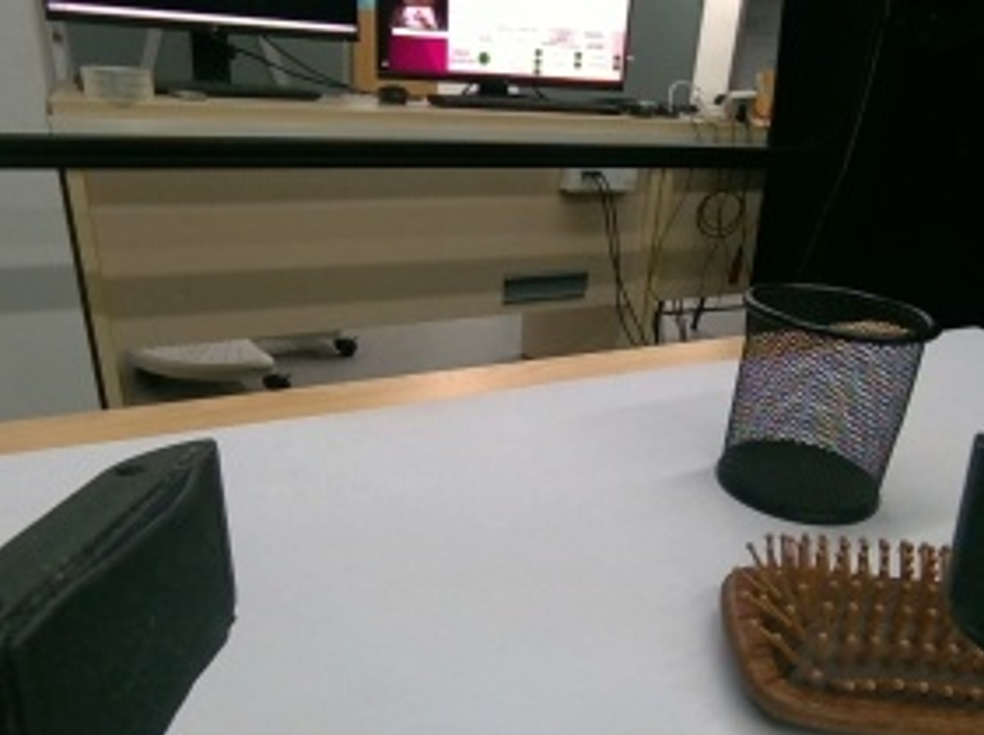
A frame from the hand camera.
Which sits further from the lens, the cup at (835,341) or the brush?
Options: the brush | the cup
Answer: the cup
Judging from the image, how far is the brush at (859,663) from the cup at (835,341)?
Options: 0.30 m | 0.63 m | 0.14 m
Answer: 0.14 m
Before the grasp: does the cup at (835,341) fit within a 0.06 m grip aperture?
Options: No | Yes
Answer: No
